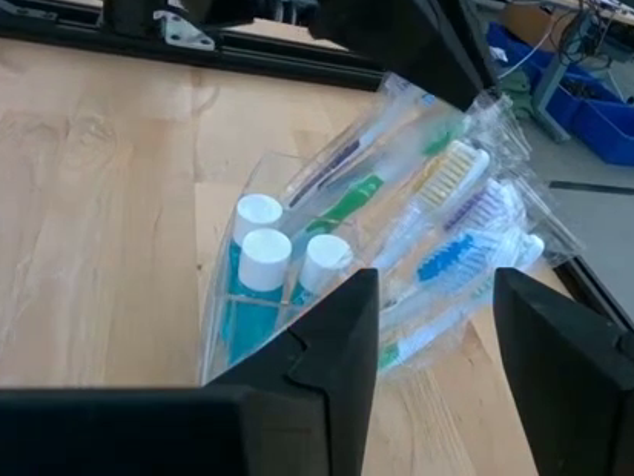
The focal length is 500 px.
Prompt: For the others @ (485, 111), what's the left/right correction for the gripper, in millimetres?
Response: 29 mm to the right

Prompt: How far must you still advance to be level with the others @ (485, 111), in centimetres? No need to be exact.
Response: 11 cm

